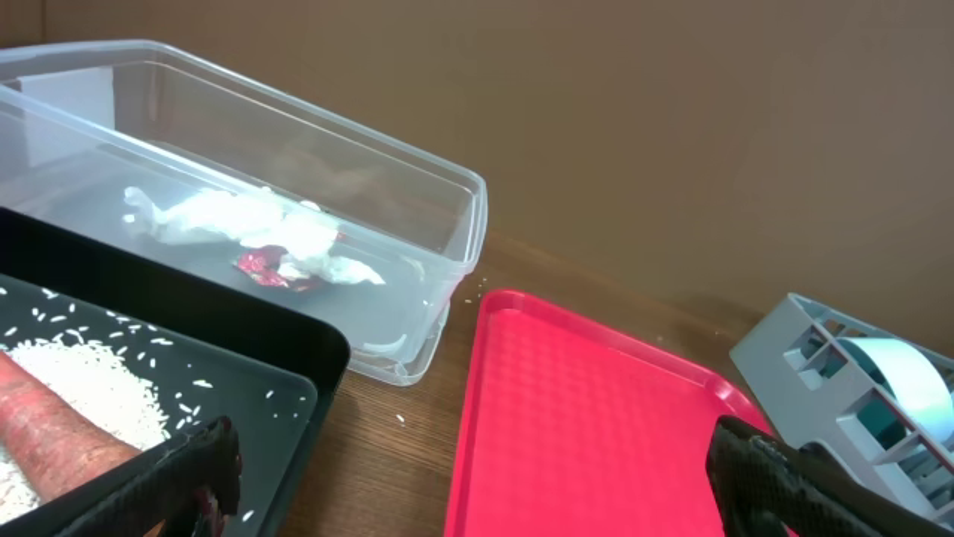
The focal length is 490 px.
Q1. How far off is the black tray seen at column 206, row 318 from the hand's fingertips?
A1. 26.0 cm

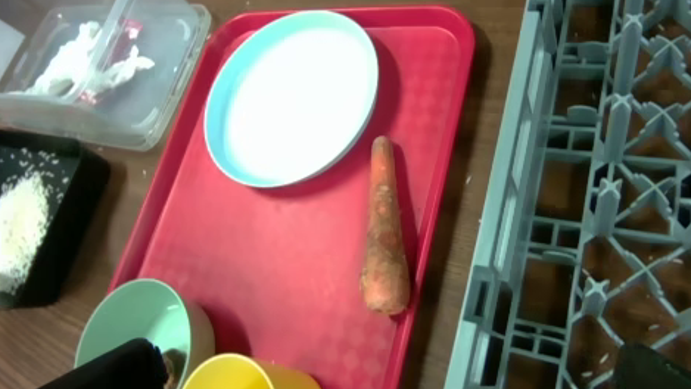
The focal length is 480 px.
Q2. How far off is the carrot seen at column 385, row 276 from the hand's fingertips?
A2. 24.1 cm

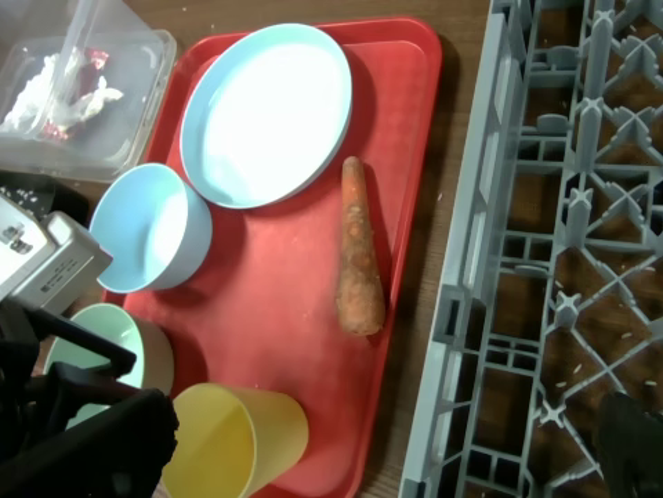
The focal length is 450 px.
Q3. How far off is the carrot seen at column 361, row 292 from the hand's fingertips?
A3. 22.0 cm

